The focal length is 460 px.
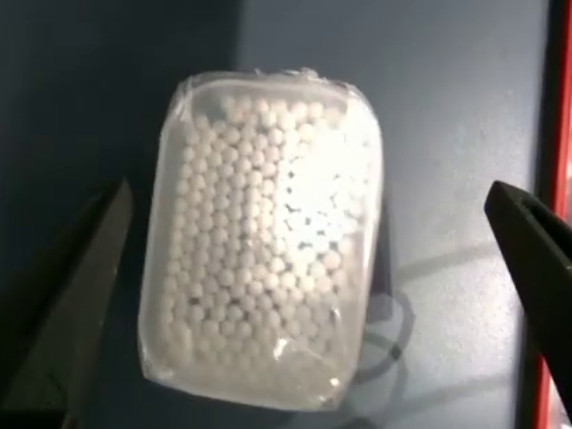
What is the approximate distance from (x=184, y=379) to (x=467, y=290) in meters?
0.122

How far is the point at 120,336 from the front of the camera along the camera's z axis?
0.213 m

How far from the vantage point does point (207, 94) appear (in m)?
0.137

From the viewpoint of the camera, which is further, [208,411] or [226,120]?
[208,411]

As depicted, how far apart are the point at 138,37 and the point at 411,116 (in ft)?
0.422

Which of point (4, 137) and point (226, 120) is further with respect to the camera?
point (4, 137)

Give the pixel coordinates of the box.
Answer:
[266, 242]

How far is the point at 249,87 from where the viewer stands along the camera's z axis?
0.440ft

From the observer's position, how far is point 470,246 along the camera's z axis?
0.192 metres

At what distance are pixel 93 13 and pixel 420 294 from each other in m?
0.196

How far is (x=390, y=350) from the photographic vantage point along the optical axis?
193 mm

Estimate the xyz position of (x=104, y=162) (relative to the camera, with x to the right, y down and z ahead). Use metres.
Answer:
(-0.085, -0.024, 0.215)

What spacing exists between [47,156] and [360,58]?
0.153 meters

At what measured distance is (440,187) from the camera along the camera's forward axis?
192mm

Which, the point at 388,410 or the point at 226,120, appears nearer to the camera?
the point at 226,120

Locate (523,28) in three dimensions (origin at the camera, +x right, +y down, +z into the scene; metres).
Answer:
(0.097, -0.076, 0.191)

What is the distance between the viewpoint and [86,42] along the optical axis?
21.6 cm

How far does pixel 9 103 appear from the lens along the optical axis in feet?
0.722
